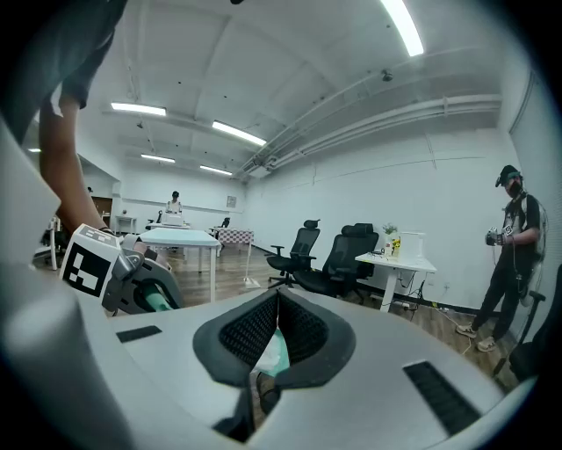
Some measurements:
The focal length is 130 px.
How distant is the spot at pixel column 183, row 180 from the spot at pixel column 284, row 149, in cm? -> Best guess: 419.2 cm.
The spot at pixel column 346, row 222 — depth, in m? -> 2.387 m or so.
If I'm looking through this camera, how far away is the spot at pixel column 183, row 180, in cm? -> Close to 456.6 cm.
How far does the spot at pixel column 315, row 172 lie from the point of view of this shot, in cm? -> 308.2 cm.
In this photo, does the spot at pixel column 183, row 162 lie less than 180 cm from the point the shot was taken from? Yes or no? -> No
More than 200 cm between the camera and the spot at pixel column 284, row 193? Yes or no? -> Yes
